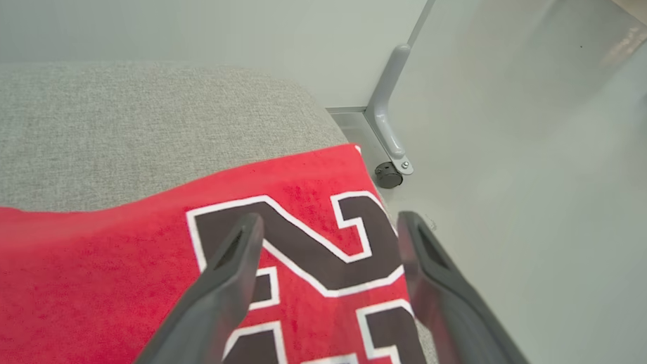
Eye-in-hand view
Prompt: How far from the camera would you say point (112, 81) is?
(A) 27.1 centimetres
(B) 39.9 centimetres
Response: A

Prompt: quick q: point (358, 61) farther from cam than point (49, 67)?
(A) Yes
(B) No
Response: A

Prompt: nearer the camera? point (112, 22) or point (298, 56)
(A) point (298, 56)
(B) point (112, 22)
Response: B

Prompt: Camera distance of point (15, 95)?
(A) 242.1 centimetres
(B) 23.2 centimetres
(C) 110.7 centimetres
(D) 50.6 centimetres
Response: B

Prompt: What is the distance between the camera and point (189, 101)?
(A) 18.4 centimetres
(B) 27.9 centimetres
Response: B

